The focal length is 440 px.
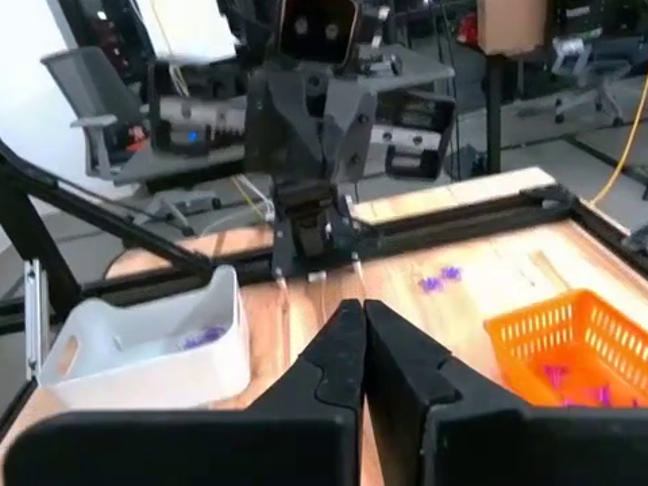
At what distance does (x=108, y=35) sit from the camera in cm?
308.9

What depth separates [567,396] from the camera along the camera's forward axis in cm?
37.5

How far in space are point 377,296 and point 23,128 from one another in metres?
3.200

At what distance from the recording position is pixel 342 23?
260 mm

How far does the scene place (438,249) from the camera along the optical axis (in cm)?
61.3

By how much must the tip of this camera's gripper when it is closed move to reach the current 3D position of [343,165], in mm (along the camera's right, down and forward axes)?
(1, -65, 153)

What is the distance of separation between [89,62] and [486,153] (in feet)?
8.003

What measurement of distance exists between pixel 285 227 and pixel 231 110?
43.6 cm

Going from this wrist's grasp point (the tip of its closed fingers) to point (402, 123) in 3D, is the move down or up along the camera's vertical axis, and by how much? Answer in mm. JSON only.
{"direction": "up", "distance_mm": 97}

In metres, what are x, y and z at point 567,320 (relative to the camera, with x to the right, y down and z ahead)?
(0.234, 0.074, 0.416)

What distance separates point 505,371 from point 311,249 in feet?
0.972

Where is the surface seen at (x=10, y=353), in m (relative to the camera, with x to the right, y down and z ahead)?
(-1.472, 0.516, 2.033)

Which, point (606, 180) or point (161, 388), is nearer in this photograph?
point (161, 388)

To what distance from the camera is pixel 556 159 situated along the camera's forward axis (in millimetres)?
2677

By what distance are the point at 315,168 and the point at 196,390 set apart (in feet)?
1.031

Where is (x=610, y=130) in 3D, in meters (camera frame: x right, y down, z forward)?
(1.913, -0.752, 2.882)

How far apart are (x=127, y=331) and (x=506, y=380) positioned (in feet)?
1.426

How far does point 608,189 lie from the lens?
225.5 cm

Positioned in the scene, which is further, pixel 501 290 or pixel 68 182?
pixel 68 182

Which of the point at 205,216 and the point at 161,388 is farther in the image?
the point at 205,216

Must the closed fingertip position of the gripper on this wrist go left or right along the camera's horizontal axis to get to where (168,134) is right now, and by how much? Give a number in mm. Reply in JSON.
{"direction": "left", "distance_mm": 106}

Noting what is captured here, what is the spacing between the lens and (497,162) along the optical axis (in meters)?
2.627

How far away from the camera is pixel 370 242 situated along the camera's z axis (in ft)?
2.076

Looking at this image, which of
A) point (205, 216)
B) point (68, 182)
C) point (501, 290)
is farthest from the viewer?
point (205, 216)

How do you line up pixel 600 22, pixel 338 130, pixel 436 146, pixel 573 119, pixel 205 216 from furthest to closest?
pixel 573 119
pixel 205 216
pixel 600 22
pixel 436 146
pixel 338 130

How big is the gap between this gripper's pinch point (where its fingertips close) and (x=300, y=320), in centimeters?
43.9

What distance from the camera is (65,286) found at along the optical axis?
0.605 meters
